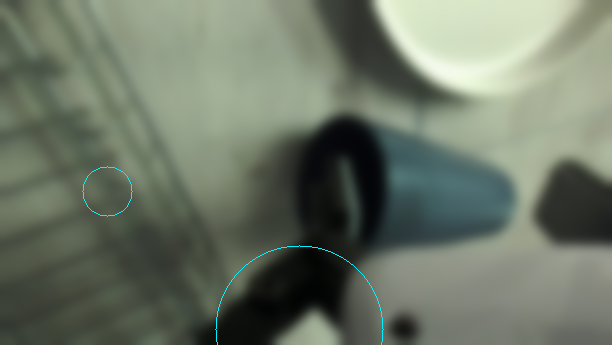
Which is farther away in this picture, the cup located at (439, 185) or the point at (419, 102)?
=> The point at (419, 102) is further.
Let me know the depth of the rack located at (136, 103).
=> The depth is 188 millimeters.
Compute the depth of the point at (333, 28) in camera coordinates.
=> Looks like 211 millimeters.
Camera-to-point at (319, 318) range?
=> Around 330 millimeters.
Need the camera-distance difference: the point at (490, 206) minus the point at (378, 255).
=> The point at (490, 206) is 133 millimeters farther back.
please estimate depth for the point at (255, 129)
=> It's about 221 millimeters away.
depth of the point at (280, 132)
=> Maybe 229 millimeters.
